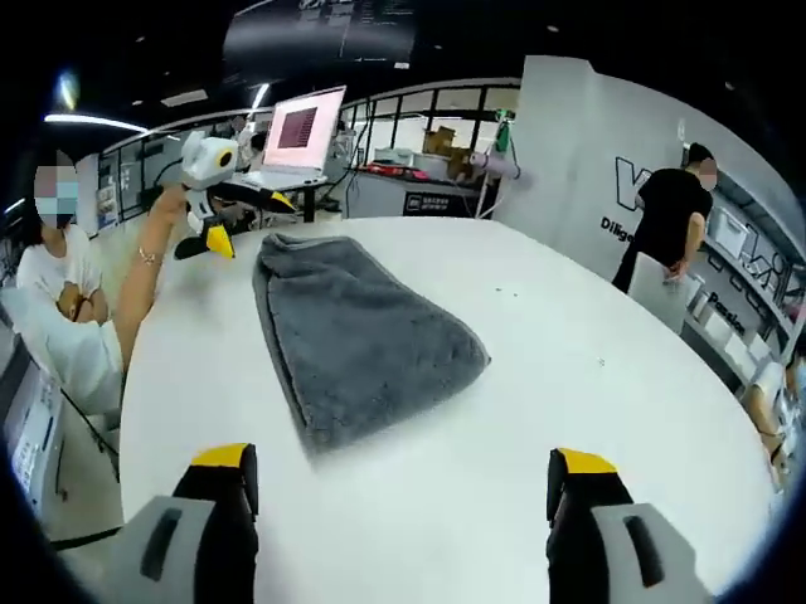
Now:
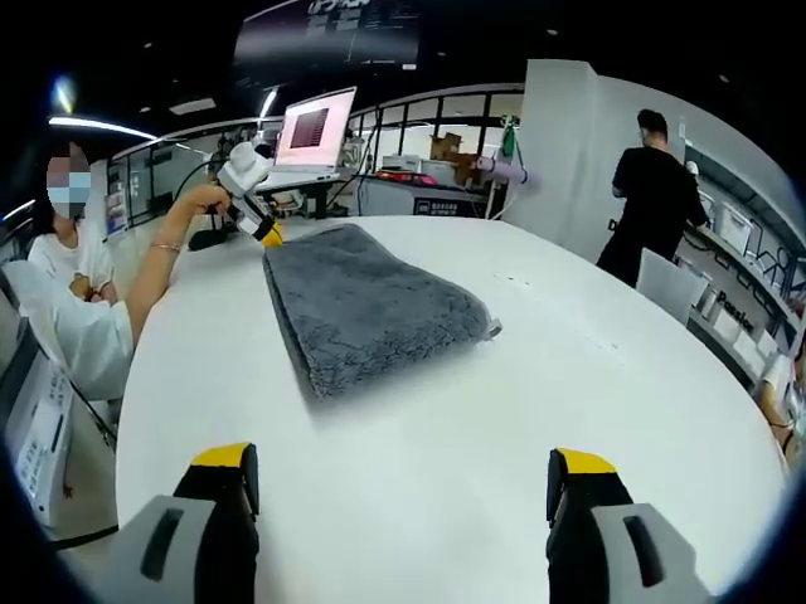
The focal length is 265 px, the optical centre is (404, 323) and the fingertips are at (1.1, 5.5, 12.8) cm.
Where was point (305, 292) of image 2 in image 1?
[300, 327]
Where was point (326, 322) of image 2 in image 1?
[322, 369]
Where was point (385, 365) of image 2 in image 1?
[382, 417]
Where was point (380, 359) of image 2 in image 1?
[377, 414]
